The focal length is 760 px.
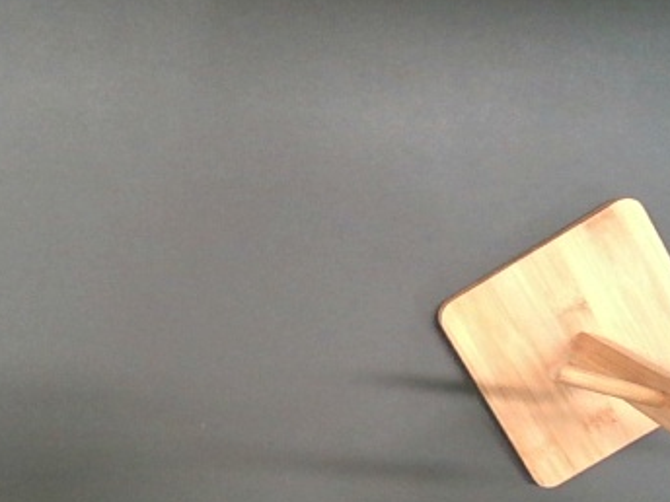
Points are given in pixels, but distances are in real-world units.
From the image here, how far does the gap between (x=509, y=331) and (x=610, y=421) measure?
10.0 cm

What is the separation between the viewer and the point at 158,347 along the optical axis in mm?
529

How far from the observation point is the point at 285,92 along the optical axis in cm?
52.4

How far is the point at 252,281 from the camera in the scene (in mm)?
532

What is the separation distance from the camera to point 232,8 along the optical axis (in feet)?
1.695

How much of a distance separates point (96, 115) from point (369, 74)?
190 mm

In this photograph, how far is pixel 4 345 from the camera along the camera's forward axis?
1.703 feet

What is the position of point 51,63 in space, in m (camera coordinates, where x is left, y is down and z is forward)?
(0.194, -0.129, 0.508)

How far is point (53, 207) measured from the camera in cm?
51.5

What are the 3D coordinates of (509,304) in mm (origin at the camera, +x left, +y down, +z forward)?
(-120, 38, 537)

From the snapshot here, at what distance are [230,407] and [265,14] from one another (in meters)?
0.276

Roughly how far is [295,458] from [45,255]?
0.231 meters

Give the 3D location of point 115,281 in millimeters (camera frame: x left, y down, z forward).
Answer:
(156, 21, 523)

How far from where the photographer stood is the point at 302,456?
0.545 metres

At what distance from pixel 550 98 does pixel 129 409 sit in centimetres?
36.8

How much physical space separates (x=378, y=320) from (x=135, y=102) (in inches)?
8.99

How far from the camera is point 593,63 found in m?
0.541

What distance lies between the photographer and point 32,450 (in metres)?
0.527
